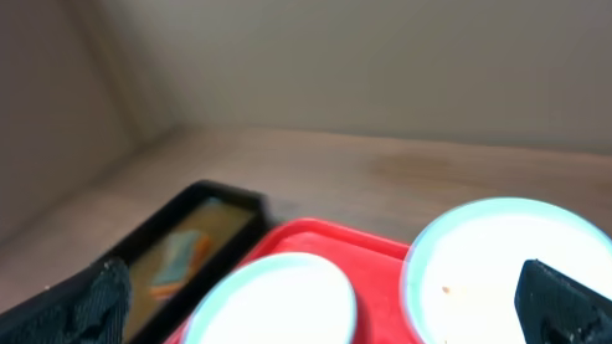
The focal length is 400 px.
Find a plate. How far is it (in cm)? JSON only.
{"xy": [472, 248], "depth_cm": 41.2}
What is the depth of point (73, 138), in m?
0.884
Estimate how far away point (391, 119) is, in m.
0.683
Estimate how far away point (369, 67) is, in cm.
64.9
